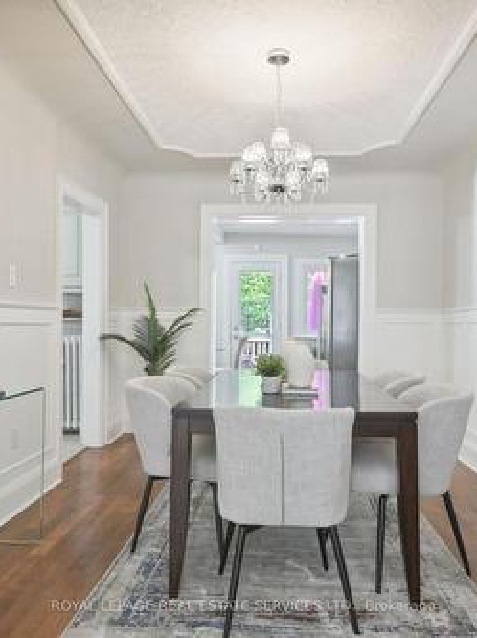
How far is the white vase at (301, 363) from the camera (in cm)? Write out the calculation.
Opposite edges: (295, 339), (301, 387)
Actual size ~ 23.8 cm
Size in pixels = sqrt((301 - 295)**2 + (387 - 339)**2) = 48 px
Focal length ~ 590 px
Distance from the camera = focal length * actual size / size in pixels = 590 * 23.8 / 48 = 292.5 cm
